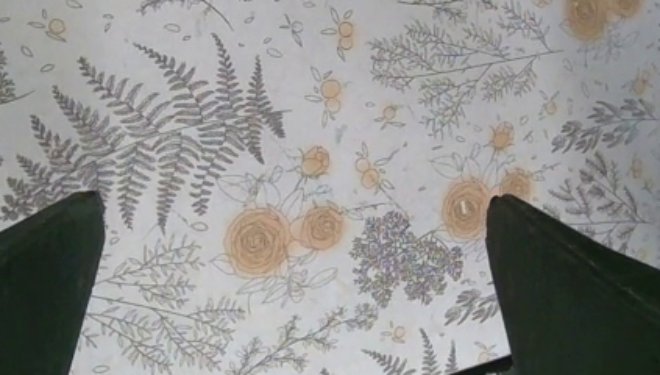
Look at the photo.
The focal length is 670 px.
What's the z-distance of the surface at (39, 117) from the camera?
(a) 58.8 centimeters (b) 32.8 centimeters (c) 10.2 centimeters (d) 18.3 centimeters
(b)
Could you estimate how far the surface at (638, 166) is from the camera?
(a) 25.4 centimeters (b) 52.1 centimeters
(b)
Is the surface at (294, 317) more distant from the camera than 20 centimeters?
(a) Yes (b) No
(a)
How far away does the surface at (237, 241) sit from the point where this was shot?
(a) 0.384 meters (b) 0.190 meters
(a)
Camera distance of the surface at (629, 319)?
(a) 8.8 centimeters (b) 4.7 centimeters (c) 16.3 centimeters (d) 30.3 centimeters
(a)
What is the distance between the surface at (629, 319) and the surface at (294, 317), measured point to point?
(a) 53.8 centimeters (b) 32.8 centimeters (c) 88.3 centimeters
(b)
